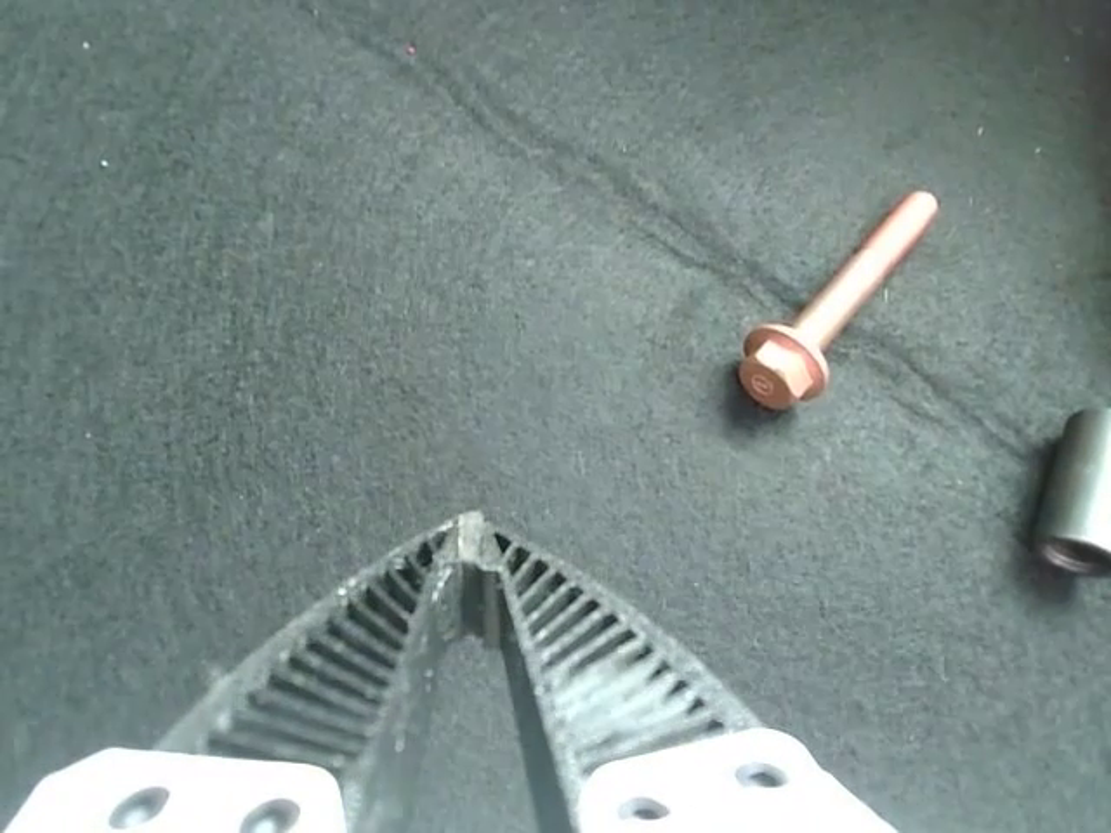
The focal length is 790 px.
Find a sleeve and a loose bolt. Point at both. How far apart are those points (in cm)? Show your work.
Sleeve: at (1077, 491), depth ≈ 16.4 cm
Loose bolt: at (837, 301), depth ≈ 17.3 cm
Gap across the image ≈ 6.2 cm
Depth gap = 17.3 - 16.4 = 0.9 cm
Straight-line distance = √(gap across the image² + depth gap²) = √(6.2² + 0.9²) = 6.3 cm
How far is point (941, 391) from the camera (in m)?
0.177
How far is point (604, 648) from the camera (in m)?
0.094
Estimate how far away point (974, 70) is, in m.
0.211
